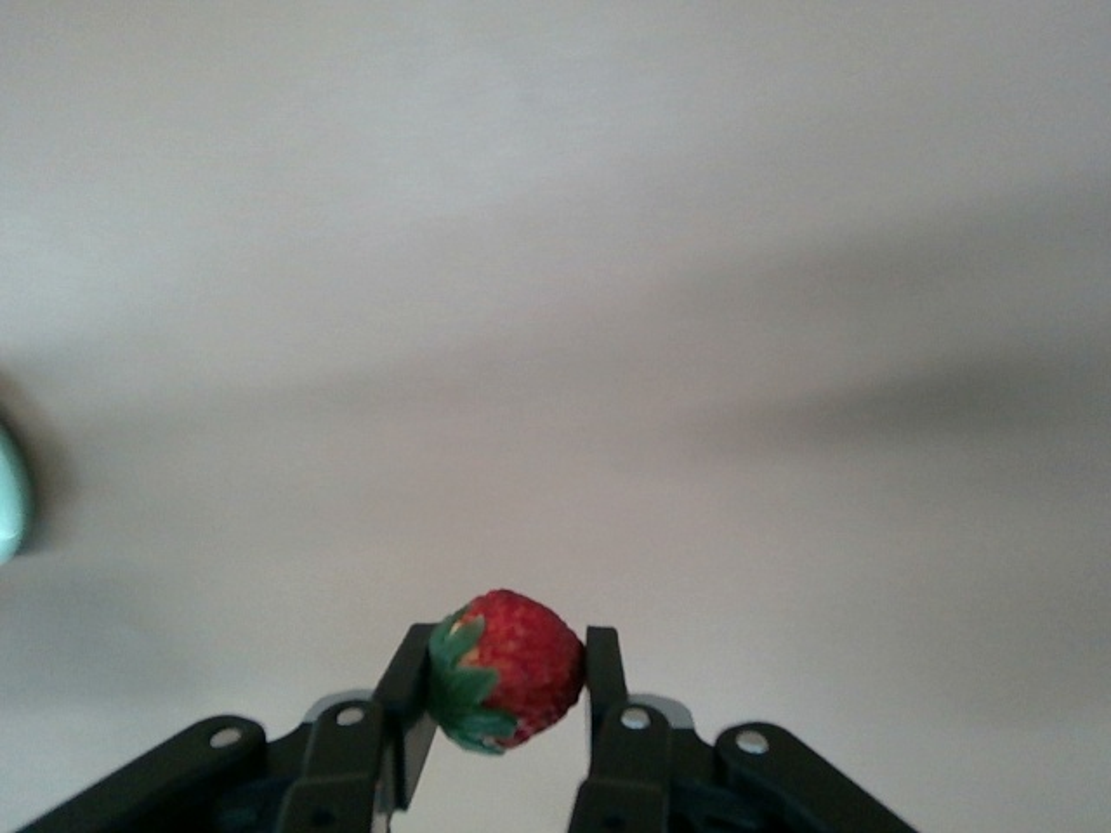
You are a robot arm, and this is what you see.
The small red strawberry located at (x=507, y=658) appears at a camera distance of 13.8 centimetres.
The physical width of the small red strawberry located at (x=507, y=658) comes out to 3.4 centimetres.
